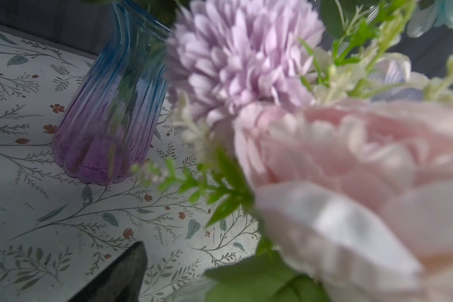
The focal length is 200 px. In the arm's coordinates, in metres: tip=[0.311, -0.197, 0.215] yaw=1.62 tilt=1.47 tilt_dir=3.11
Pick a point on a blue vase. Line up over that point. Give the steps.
Blue vase: pixel (102, 140)
Going straight down, the gripper lands: below the picture
Gap right in the picture ≈ -0.107 m
Gap up in the picture ≈ 0.141 m
Picture right, in the arm's axes = (cos(yaw), sin(yaw)) = (cos(1.62), sin(1.62)) = (-0.049, 0.999)
Picture up, in the arm's axes = (-sin(yaw), cos(yaw)) = (-0.999, -0.049)
Move = gap right · picture right + gap up · picture up = -0.107 · (-0.049, 0.999) + 0.141 · (-0.999, -0.049) = (-0.136, -0.114) m
Goal = tip + move = (0.311, -0.197) + (-0.136, -0.114) = (0.175, -0.311) m
Distance to move = √((-0.136)² + (-0.114)²) = 0.177 m
Already lined up (within 0.02 m)? 0.177 ≥ 0.02, so no
